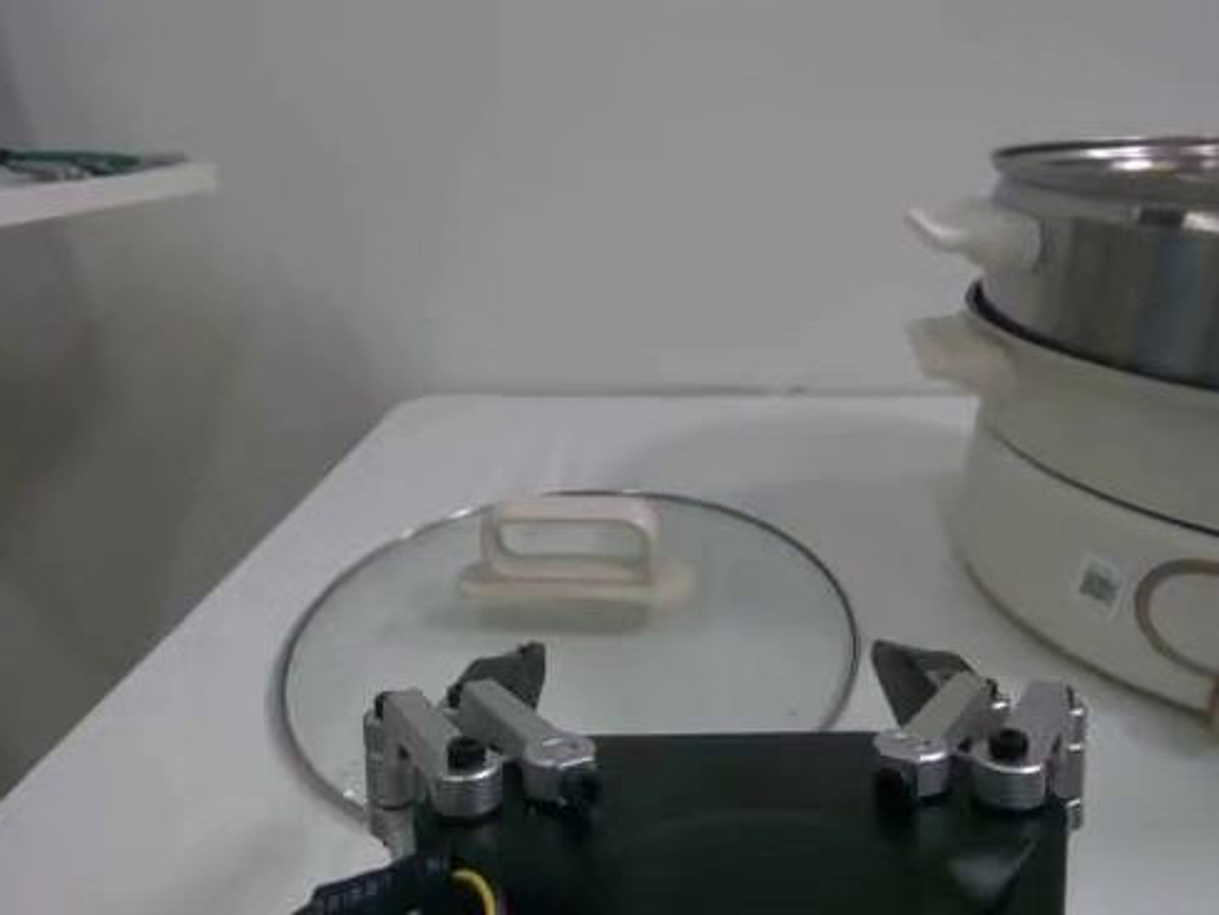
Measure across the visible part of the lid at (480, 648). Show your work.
Actual span ~ 28.6 cm
Opposite edges: (277, 685), (838, 583)
Apparent span = sqrt((838 - 277)**2 + (685 - 583)**2) = 570 px
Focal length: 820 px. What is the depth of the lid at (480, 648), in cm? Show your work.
Depth = focal length * actual span / apparent span = 820 * 28.6 / 570 = 41.1 cm
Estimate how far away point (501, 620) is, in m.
0.424
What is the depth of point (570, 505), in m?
0.396
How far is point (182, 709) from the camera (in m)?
0.370
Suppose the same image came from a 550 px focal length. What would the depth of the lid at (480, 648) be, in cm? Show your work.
Depth = focal length * actual span / apparent span = 550 * 28.6 / 570 = 27.6 cm
